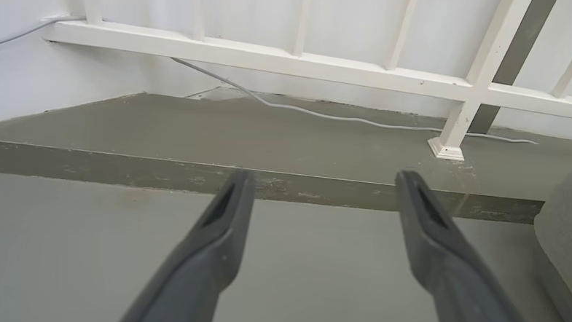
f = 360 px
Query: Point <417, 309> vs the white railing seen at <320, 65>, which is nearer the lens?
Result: Point <417, 309>.
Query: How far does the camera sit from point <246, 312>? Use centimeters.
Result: 53.2 centimeters.
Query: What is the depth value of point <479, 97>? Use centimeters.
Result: 72.6 centimeters.
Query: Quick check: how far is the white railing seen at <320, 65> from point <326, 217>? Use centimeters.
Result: 29.9 centimeters.
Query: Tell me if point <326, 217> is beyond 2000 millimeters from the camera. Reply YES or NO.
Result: NO.
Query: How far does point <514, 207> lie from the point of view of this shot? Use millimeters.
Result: 735 millimeters.
